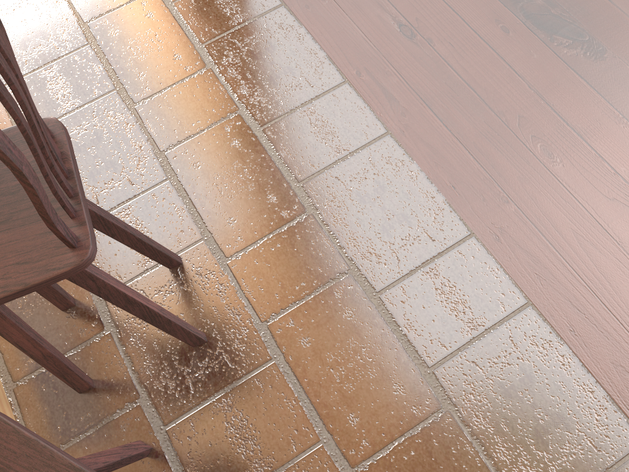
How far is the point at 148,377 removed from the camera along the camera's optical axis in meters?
1.81

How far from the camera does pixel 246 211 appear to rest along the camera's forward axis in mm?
2029

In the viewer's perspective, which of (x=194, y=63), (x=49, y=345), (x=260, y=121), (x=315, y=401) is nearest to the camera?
(x=49, y=345)

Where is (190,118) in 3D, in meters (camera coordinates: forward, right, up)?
(2.21, -0.50, 0.47)

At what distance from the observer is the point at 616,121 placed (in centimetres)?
208

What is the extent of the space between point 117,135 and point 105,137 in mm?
45

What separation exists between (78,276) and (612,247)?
169cm

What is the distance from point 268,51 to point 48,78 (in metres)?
0.95

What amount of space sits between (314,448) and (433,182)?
40.3 inches

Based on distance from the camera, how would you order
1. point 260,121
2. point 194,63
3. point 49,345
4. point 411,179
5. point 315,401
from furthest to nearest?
point 194,63, point 260,121, point 411,179, point 315,401, point 49,345

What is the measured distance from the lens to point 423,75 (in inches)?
87.5

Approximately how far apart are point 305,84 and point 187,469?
1500 mm

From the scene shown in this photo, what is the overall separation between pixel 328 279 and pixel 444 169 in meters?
0.61

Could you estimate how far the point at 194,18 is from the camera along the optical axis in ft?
7.96

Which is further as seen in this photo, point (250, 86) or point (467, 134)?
point (250, 86)

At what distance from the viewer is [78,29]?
8.03ft

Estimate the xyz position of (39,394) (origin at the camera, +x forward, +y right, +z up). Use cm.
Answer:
(181, -91, -53)

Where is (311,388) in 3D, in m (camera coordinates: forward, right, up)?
(1.76, -0.01, -0.49)

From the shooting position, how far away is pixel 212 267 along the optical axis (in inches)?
76.7

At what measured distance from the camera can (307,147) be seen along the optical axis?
212 centimetres

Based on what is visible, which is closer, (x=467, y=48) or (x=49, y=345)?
(x=49, y=345)

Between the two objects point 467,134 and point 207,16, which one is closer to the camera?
point 467,134

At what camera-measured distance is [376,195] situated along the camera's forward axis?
2.02 m
